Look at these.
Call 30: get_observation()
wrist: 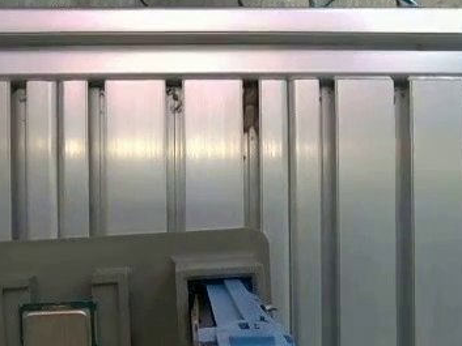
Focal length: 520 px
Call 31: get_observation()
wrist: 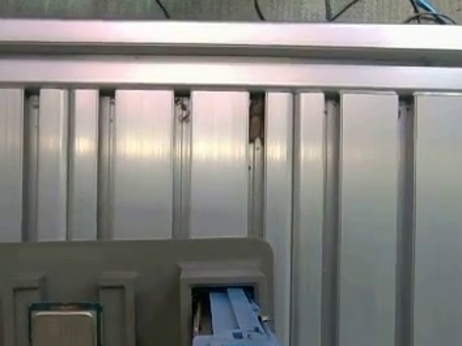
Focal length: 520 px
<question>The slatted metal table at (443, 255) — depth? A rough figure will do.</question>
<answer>The slatted metal table at (443, 255) sits about 282 mm away.</answer>
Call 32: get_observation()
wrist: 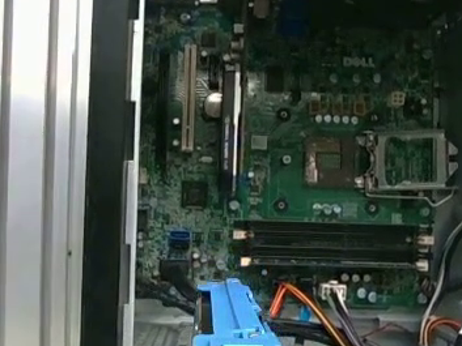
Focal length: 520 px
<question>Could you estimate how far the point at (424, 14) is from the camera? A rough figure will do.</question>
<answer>That's 372 mm.</answer>
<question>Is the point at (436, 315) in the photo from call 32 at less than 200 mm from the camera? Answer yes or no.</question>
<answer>no</answer>
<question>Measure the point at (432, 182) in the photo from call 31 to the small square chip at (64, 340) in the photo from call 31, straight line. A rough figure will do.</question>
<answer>208 mm</answer>
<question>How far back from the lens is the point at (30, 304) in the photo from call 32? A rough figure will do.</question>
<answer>It's roughly 427 mm from the lens.</answer>
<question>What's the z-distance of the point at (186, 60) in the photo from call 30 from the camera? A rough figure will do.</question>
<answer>Looks like 273 mm.</answer>
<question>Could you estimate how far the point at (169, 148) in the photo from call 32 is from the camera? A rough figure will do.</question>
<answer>That's 422 mm.</answer>
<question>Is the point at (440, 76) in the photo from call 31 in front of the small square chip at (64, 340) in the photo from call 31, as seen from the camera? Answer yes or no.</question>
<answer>no</answer>
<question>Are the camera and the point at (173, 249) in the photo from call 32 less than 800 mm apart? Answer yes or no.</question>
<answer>yes</answer>
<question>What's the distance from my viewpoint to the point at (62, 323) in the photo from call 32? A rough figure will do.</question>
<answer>Around 426 mm.</answer>
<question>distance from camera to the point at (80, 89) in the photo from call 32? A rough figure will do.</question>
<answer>It's about 446 mm away.</answer>
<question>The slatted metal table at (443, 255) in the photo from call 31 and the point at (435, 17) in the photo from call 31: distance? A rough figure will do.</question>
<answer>Estimated: 1025 mm.</answer>
